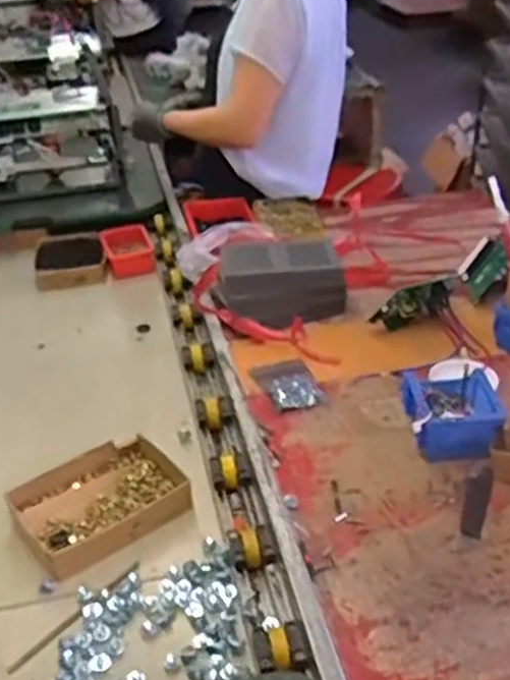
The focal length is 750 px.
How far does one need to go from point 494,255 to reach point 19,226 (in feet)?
3.570

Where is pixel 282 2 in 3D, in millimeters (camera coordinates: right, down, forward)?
(53, -626, 1481)

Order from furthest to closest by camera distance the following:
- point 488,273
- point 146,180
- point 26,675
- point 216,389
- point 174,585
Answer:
point 146,180 → point 488,273 → point 216,389 → point 174,585 → point 26,675

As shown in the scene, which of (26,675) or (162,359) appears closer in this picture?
(26,675)

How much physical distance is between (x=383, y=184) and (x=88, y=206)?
1313 millimetres

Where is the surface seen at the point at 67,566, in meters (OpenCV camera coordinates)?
(-0.237, 0.286, 0.920)

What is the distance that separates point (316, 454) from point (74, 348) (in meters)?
0.624

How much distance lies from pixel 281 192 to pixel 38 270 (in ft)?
1.859

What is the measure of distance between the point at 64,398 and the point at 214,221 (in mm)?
560

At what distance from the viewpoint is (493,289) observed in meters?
1.368

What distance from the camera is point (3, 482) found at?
110.2 centimetres

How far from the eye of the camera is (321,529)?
0.880 m

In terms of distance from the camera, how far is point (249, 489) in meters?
1.004

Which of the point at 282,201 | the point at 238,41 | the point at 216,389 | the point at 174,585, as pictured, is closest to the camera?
the point at 174,585

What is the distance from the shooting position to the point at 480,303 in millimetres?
1375

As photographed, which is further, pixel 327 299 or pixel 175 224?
pixel 175 224

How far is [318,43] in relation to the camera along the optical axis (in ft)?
5.182

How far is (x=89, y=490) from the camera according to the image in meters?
1.036

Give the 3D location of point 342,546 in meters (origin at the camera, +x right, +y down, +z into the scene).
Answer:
(0.103, 0.242, 0.855)

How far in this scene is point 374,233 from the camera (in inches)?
64.75

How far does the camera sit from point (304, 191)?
1737mm

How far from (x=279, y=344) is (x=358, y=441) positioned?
0.271 metres

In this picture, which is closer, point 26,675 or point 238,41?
point 26,675
